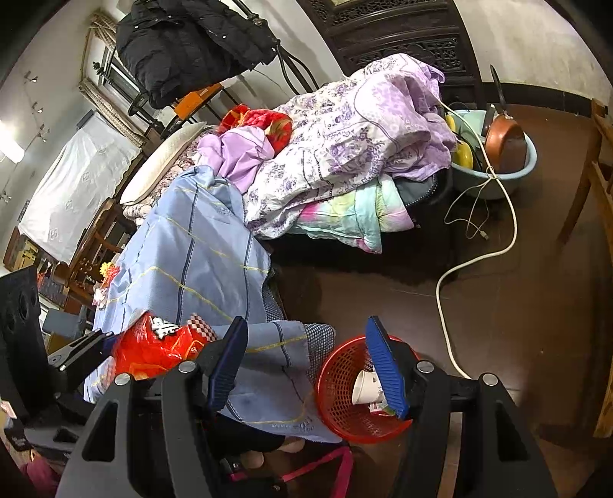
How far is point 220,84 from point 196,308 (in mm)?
1597

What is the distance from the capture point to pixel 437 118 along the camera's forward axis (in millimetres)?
390

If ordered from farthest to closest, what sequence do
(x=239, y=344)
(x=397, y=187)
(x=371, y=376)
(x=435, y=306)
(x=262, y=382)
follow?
(x=435, y=306)
(x=371, y=376)
(x=397, y=187)
(x=262, y=382)
(x=239, y=344)

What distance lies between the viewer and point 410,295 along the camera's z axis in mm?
582

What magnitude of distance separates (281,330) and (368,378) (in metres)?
0.25

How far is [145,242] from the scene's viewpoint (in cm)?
40.2

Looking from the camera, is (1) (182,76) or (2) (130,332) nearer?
(2) (130,332)

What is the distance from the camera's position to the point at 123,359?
13.0cm

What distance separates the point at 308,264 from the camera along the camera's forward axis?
0.83m

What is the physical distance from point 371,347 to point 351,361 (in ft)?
1.29

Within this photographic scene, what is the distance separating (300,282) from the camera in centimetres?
81.1

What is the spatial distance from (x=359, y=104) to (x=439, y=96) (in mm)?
419

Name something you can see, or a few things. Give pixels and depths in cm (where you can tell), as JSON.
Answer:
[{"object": "pale blue basin", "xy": [521, 169]}, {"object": "blue striped sheet", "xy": [192, 261], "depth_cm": 39.4}, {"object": "white paper cup", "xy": [364, 387], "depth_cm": 46.3}, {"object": "white cable", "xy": [454, 269]}, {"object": "red mesh basket", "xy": [337, 398]}, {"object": "dark floor", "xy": [498, 307], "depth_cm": 43.0}]

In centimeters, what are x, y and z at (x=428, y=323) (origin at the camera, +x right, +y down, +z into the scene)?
(30.1, 15.4, 52.1)

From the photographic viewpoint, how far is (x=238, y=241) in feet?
1.84

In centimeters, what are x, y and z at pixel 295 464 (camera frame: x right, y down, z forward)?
(-3.5, 56.6, 47.8)

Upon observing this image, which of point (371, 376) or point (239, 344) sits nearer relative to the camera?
point (239, 344)

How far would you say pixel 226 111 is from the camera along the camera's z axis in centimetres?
148.7
